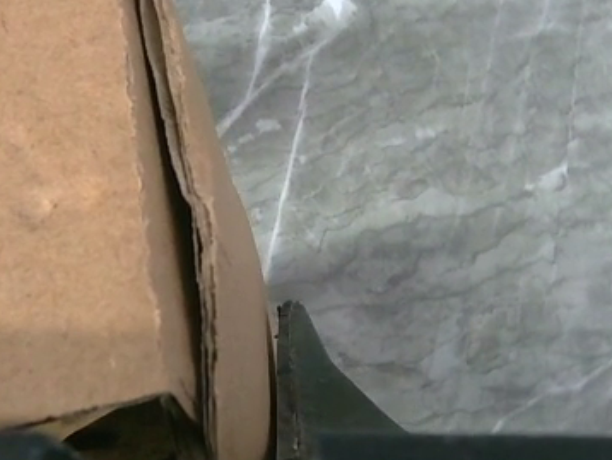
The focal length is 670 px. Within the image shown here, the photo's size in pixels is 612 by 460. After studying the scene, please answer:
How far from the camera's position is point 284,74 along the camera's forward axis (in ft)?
0.838

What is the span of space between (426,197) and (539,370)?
7.2cm

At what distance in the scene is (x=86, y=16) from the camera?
8.3 cm

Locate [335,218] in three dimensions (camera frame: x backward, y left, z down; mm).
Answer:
(-245, -11, -4)

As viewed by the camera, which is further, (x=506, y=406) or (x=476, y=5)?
(x=476, y=5)

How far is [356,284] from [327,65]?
8.4cm

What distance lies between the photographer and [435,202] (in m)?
0.245

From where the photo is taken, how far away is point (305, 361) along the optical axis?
0.108 meters

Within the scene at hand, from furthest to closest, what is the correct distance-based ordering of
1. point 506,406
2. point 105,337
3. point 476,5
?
point 476,5 → point 506,406 → point 105,337

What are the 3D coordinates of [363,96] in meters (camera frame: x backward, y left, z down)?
(-0.253, -0.021, -0.050)

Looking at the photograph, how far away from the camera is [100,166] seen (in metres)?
0.077

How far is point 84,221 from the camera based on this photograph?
75 millimetres

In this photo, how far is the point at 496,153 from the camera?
0.812 feet

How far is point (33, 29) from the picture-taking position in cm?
8.3

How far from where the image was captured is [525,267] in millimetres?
240

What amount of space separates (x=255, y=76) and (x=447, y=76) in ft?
0.236

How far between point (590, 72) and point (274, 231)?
132mm

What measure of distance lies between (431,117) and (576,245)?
69mm

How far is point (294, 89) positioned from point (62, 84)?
0.586 feet

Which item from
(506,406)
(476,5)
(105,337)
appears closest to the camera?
(105,337)

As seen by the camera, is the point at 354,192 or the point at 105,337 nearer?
the point at 105,337

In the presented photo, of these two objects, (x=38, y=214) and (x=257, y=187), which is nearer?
(x=38, y=214)

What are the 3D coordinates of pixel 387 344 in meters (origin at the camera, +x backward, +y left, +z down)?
(-0.237, -0.028, 0.040)
